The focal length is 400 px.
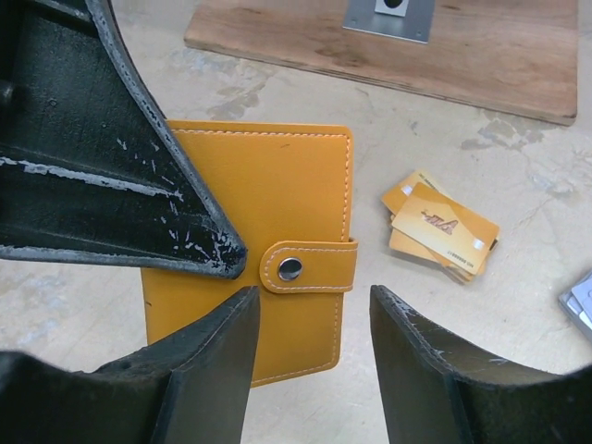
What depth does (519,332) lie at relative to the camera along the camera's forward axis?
34.1 cm

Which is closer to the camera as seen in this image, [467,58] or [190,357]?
[190,357]

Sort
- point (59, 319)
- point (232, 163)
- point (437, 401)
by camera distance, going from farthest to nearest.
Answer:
point (59, 319), point (232, 163), point (437, 401)

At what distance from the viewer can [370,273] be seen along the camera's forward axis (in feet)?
1.201

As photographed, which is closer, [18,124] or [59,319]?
[18,124]

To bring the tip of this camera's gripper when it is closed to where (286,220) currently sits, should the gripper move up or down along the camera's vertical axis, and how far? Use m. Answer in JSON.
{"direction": "up", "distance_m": 0.029}

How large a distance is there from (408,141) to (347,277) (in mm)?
294

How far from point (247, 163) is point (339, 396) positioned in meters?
0.257

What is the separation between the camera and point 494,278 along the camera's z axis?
36.0 centimetres

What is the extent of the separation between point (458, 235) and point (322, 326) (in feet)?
0.769

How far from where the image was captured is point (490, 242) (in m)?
0.350

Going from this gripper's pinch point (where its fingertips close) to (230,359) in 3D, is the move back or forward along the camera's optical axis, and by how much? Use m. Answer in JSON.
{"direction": "back", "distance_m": 0.042}

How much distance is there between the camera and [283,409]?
32.7 centimetres

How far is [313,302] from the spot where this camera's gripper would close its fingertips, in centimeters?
1.4

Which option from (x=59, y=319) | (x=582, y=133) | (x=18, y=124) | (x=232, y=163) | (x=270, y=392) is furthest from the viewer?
(x=582, y=133)

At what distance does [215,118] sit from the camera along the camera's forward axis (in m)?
0.435

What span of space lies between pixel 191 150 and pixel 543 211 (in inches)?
14.78

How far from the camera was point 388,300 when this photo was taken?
0.122 meters

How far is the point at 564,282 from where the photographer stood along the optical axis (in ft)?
1.167

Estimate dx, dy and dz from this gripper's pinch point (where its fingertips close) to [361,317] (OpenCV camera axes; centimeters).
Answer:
(5.2, 5.6, 20.4)

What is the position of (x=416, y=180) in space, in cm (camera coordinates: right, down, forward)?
(11.5, -3.9, 37.6)

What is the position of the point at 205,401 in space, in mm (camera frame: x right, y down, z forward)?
(-19, 37, 84)

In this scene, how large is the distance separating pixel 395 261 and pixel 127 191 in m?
0.290

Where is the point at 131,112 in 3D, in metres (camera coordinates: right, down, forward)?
(-0.046, -0.031, 0.115)

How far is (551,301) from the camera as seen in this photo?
0.350 meters

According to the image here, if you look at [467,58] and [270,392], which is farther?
[467,58]

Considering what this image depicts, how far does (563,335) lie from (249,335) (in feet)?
1.088
